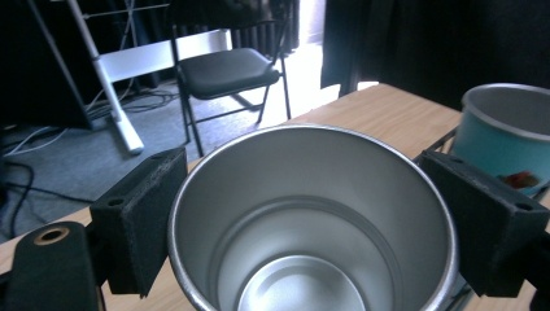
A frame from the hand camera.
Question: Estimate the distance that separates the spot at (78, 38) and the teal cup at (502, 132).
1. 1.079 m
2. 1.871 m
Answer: 2

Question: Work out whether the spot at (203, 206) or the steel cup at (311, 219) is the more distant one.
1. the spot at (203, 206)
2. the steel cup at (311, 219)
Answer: 2

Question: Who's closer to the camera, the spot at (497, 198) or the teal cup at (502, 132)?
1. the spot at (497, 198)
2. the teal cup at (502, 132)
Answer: 1

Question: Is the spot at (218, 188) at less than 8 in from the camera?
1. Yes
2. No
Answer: 1

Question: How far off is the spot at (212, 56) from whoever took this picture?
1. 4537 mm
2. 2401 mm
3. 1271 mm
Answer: 3

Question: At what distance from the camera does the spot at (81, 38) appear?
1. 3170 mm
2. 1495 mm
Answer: 2

